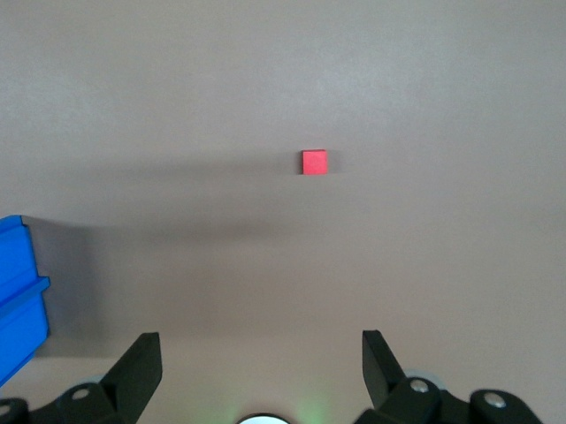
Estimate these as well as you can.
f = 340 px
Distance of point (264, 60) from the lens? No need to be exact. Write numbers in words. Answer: fifty-one centimetres
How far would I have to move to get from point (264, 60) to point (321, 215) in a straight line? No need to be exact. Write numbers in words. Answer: twenty-six centimetres
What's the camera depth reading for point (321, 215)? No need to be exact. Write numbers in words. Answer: fifty-seven centimetres
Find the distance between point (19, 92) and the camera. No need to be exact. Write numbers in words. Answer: fifty-three centimetres
